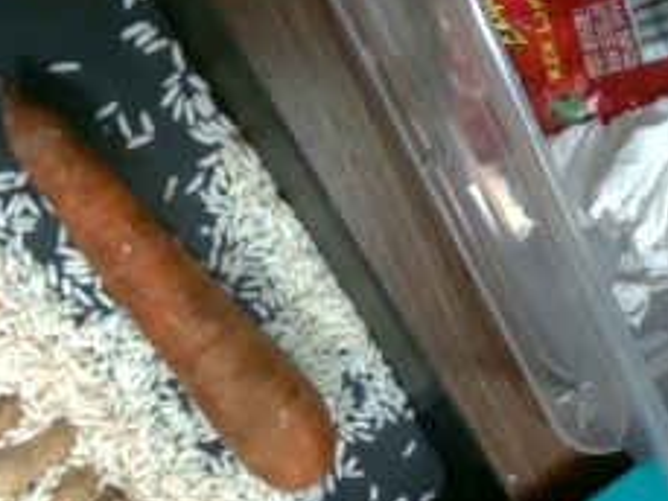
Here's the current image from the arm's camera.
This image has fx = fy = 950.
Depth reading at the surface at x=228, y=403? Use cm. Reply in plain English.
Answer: The camera is 25.3 cm from the surface at x=228, y=403.
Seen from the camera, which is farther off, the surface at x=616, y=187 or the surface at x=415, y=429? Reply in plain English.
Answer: The surface at x=415, y=429, by depth.
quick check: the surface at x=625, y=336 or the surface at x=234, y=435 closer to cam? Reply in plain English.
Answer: It looks like the surface at x=625, y=336 is nearer.
